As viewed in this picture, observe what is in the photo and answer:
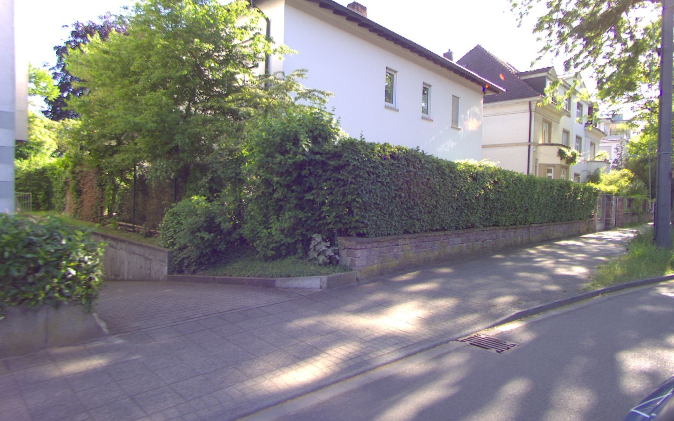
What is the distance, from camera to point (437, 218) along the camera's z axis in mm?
8859

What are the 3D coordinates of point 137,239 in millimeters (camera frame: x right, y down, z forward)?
(-5087, 724, 10304)

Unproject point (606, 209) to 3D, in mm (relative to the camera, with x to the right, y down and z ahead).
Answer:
(13973, -78, 22749)

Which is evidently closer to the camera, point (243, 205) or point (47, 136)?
point (243, 205)

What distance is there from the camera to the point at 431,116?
18.3 meters

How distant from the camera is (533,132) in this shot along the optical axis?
28690 millimetres

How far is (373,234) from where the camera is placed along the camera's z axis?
7.36 metres

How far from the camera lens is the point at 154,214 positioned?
1237 centimetres

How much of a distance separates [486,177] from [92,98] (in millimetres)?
12655

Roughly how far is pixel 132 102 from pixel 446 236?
7.77 meters

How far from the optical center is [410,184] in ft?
25.7

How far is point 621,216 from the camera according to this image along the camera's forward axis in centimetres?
2543

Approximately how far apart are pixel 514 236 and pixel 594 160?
33.6 m

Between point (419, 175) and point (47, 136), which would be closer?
point (419, 175)

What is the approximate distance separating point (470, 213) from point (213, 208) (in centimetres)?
591

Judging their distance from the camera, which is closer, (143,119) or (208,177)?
(143,119)

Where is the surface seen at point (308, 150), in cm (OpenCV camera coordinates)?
(-49, -98, 709)

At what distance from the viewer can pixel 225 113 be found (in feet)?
37.5

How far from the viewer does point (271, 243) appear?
777 centimetres

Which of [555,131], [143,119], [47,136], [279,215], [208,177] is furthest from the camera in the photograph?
[555,131]

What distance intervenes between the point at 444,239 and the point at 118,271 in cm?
849

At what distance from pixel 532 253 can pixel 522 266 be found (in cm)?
218

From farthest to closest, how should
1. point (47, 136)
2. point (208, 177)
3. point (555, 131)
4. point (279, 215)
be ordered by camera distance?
point (555, 131)
point (47, 136)
point (208, 177)
point (279, 215)
